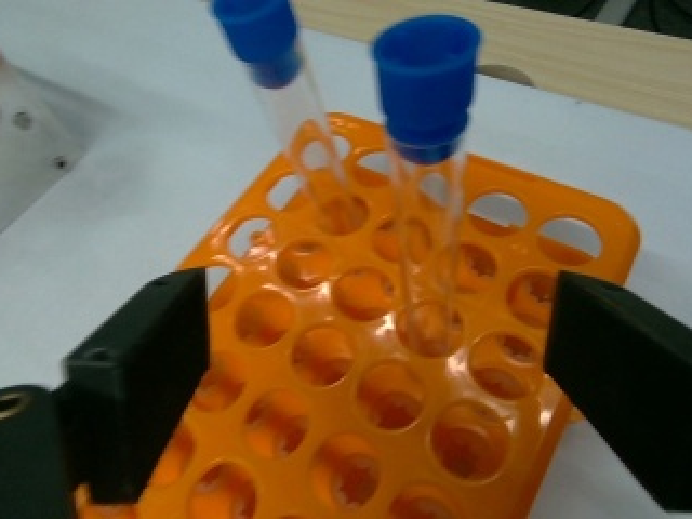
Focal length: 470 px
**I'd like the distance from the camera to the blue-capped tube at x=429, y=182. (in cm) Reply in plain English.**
The z-distance from the camera to the blue-capped tube at x=429, y=182 is 8.8 cm.

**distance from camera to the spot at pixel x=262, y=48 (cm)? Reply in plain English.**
The image puts the spot at pixel x=262, y=48 at a depth of 9.5 cm.

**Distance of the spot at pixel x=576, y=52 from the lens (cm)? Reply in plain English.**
The camera's distance to the spot at pixel x=576, y=52 comes out to 28.4 cm.

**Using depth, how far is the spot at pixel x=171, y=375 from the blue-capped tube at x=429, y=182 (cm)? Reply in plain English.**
The spot at pixel x=171, y=375 and the blue-capped tube at x=429, y=182 sit about 5.7 cm from each other.

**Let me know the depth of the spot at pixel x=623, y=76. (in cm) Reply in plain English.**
The estimated depth of the spot at pixel x=623, y=76 from the camera is 26.7 cm.

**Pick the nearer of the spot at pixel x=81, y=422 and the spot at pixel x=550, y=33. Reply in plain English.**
In the comparison between the spot at pixel x=81, y=422 and the spot at pixel x=550, y=33, the closer to the camera is the spot at pixel x=81, y=422.

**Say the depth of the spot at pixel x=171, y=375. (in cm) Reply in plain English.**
The range from the camera to the spot at pixel x=171, y=375 is 7.7 cm.

